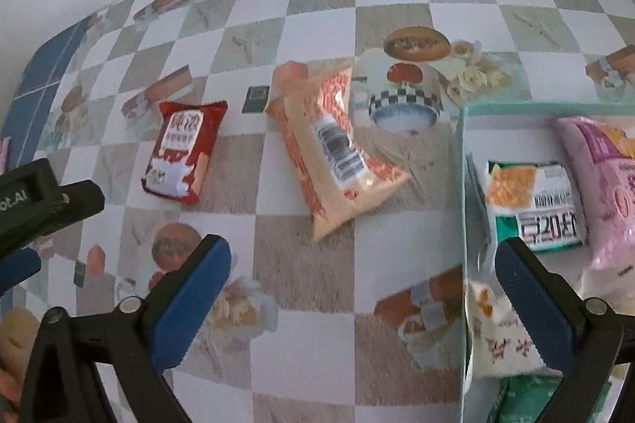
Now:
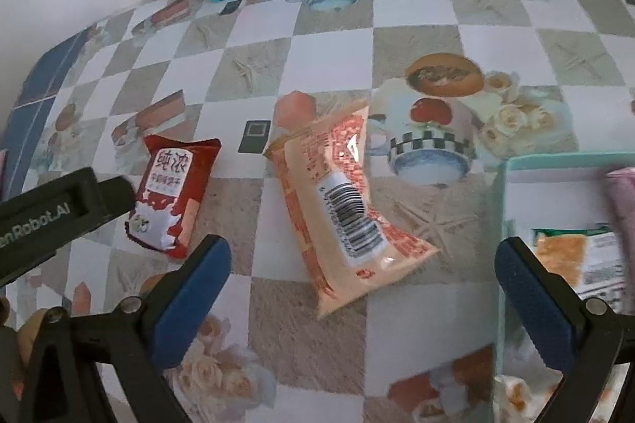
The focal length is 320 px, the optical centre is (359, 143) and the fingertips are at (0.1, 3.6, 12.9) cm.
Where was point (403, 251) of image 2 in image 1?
[381, 176]
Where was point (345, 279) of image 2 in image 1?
[335, 199]
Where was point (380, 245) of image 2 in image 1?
[363, 170]
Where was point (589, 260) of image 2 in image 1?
[539, 186]
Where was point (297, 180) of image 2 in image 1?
[295, 125]
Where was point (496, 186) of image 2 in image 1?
[458, 129]
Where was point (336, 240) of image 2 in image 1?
[328, 168]
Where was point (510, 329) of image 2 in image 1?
[474, 244]
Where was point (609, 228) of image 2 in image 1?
[560, 164]
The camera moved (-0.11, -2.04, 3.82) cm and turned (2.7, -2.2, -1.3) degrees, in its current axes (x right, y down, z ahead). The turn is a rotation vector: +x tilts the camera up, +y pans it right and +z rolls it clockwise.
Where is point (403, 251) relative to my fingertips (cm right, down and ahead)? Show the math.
Match in image 1: (381, 176)
Lens distortion: too large to triangulate
Depth by eye ≈ 13.0 cm
Right of the camera ≈ 1.9 cm
Down from the camera ≈ 4.6 cm
From the fingertips = (right, down, depth) − fingertips = (1.9, 4.6, 13.0) − (0.1, 3.6, 12.9) = (1.8, 1.0, 0.1) cm
Between the fingers? yes
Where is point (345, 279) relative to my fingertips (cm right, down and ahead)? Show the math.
Match in image 1: (335, 199)
Lens distortion: too large to triangulate
Depth by eye ≈ 12.7 cm
Right of the camera ≈ -0.6 cm
Down from the camera ≈ 5.8 cm
From the fingertips = (right, down, depth) − fingertips = (-0.6, 5.8, 12.7) − (0.1, 3.6, 12.9) = (-0.7, 2.2, -0.2) cm
Between the fingers? no
